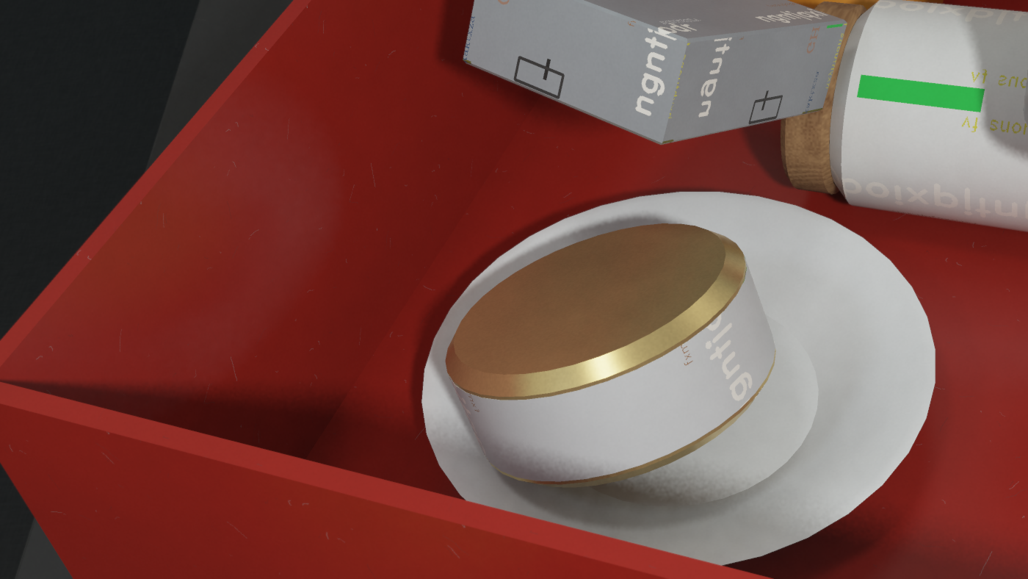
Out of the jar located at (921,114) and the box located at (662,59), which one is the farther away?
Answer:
the jar
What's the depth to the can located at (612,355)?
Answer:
377 millimetres
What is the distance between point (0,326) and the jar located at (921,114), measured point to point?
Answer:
1379 millimetres
